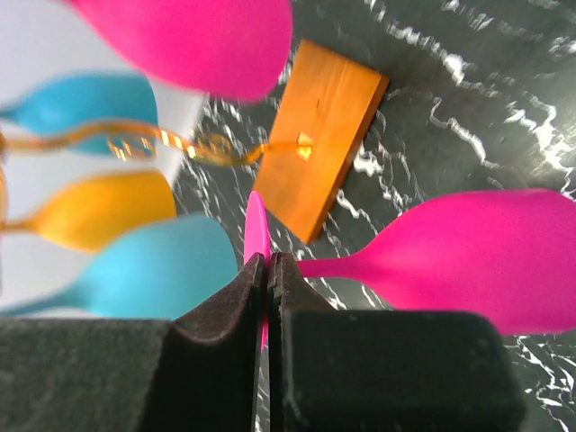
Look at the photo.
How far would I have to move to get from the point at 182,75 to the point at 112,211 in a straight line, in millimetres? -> 165 millimetres
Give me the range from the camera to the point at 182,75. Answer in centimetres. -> 19.6 centimetres
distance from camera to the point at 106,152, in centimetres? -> 33.9 centimetres
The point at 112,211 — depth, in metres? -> 0.309 metres
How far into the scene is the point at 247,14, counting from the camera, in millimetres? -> 187 millimetres
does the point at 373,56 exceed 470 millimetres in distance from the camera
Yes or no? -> no
